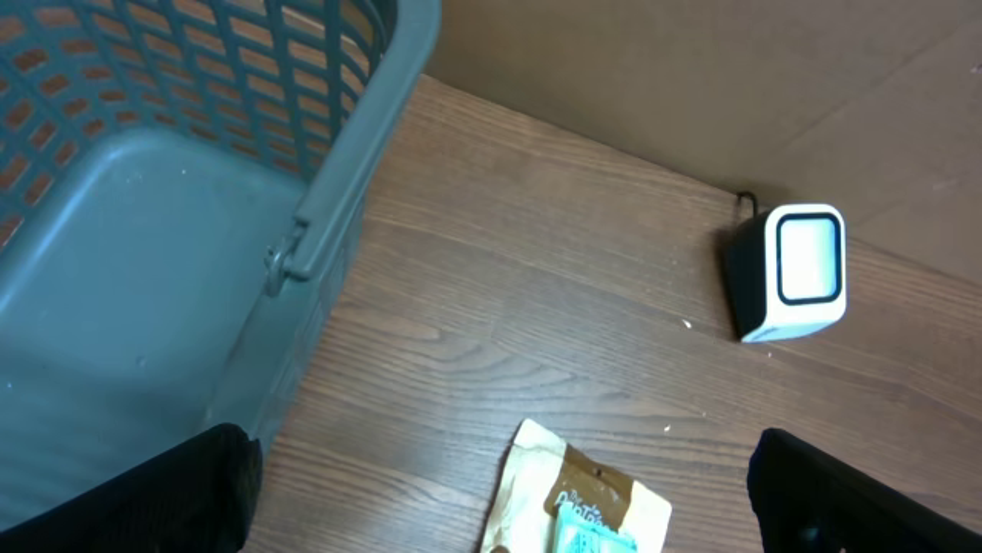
(1) From the camera's view, to which side is the gripper displaced from the crinkled packet at (550, 476), right or left?
Solution: left
(2) Of the right or left border of the picture, which does the grey basket at (200, 114) sit nearer to?
Solution: left
